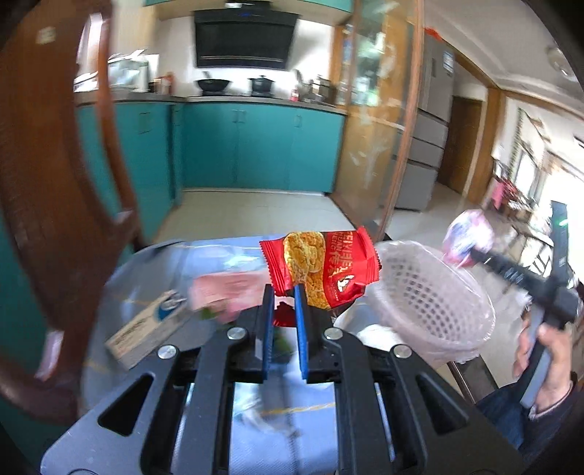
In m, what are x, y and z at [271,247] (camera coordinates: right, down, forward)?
(-0.007, 0.007, 0.133)

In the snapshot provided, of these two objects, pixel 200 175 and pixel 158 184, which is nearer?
pixel 158 184

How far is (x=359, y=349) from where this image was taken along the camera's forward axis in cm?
6.4

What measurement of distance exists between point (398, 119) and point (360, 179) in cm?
55.1

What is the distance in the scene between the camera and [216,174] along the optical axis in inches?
67.94

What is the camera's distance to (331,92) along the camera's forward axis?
1.821 metres

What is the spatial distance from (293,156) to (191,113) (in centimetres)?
90.1

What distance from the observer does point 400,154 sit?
998mm

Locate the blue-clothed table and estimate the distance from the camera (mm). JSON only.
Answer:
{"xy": [219, 256], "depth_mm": 420}

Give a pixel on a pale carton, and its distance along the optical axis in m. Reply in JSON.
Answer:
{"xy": [146, 331], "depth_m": 0.234}

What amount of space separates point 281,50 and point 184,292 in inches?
84.67

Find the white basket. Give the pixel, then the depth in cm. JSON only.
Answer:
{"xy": [427, 303], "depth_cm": 43.7}

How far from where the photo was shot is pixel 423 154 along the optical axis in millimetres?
1695

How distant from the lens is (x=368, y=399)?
1.73 inches

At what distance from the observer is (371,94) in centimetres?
124.6

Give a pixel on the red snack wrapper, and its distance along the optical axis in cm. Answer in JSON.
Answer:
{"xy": [321, 270], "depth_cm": 12.5}

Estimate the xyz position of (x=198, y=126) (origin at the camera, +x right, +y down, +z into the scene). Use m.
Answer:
(-0.654, -0.836, 1.496)

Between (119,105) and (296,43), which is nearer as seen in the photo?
(119,105)

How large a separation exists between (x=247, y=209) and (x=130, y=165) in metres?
0.929

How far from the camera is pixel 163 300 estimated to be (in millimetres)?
285

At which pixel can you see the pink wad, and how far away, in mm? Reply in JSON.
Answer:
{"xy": [467, 245], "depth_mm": 221}

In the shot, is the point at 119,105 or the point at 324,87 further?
the point at 324,87
